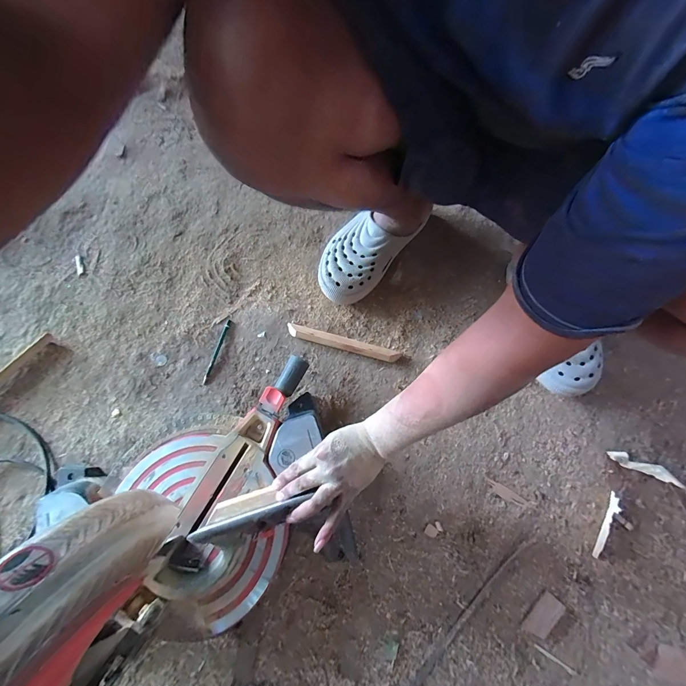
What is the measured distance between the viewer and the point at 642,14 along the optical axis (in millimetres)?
159

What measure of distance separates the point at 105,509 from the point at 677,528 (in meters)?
0.83

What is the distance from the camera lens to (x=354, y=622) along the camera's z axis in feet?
1.66

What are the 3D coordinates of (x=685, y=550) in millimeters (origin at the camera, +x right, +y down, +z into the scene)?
(575, 349, 545)

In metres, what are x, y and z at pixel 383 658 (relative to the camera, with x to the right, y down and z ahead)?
(0.062, 0.482, 0.495)

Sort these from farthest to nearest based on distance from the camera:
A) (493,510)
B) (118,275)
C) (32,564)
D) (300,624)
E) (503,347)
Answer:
(118,275) > (493,510) > (300,624) > (503,347) > (32,564)

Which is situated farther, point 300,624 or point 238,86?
point 300,624

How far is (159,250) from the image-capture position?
0.68 meters

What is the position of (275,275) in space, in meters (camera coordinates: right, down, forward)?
(-0.139, -0.139, 0.671)

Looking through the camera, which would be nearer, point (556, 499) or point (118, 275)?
point (556, 499)

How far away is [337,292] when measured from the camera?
60.5 cm

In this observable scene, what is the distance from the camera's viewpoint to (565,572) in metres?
0.54

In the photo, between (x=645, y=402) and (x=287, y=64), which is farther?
(x=645, y=402)

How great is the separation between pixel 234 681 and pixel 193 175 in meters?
0.94

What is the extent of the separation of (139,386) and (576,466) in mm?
815

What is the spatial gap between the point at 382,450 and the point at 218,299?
1.449 ft

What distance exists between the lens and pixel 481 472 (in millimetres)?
579

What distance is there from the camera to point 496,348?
326 millimetres

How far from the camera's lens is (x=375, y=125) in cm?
25.9

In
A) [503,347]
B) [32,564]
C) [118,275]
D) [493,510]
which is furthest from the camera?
[118,275]

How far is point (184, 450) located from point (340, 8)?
553 mm

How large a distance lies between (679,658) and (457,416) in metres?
0.58

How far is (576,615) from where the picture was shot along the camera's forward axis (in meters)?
0.52
